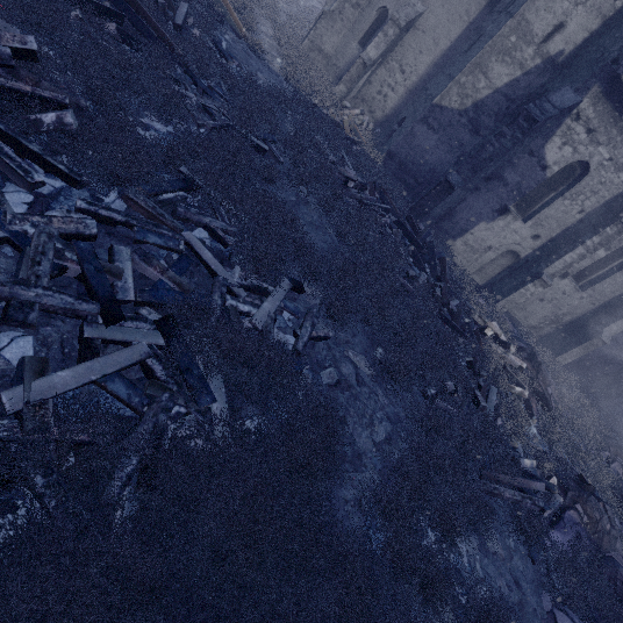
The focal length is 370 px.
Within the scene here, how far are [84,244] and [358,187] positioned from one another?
8512mm

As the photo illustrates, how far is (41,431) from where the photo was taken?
10.0 feet

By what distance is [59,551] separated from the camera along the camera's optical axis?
2.74m

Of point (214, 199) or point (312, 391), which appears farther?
point (214, 199)

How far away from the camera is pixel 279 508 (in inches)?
153

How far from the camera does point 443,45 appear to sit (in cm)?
1631

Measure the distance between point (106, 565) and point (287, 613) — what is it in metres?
1.73

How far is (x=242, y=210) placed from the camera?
6.55 m

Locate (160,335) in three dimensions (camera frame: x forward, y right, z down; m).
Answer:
(4.34, -1.76, 0.28)

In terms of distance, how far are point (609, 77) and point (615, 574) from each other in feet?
43.3

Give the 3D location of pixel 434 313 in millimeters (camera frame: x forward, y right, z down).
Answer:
(10230, 3357, 43)

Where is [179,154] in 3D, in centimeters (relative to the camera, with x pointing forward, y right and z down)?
(626, -224, -268)

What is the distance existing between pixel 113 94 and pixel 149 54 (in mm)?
2145

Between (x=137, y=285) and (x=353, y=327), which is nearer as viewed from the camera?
(x=137, y=285)

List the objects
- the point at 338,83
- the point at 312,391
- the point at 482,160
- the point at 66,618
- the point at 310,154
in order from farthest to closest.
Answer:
the point at 338,83
the point at 482,160
the point at 310,154
the point at 312,391
the point at 66,618

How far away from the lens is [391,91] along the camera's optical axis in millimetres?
17669

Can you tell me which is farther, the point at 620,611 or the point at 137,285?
the point at 620,611

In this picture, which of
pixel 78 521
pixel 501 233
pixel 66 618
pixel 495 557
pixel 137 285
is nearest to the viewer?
pixel 66 618

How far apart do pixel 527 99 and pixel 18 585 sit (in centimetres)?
1758

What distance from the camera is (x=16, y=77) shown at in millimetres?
4987

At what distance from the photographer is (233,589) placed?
3246 mm

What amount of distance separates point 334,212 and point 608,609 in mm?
10003

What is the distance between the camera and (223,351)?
4.55 metres
